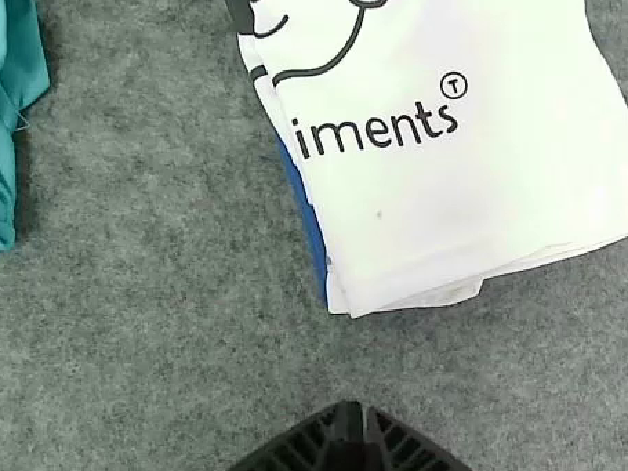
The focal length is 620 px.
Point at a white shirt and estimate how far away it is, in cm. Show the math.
Location: (460, 138)
Edge pixels: (286, 163), (603, 58)
Size in the image = √((603 − 286)² + (163 − 58)²) = 334 px
True size ≈ 14.3 cm
Depth = focal length × true size / size in the image = 620 × 14.3 / 334 = 26.5 cm
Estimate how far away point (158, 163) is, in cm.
26.9
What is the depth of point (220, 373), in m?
0.267
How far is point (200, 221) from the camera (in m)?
0.271
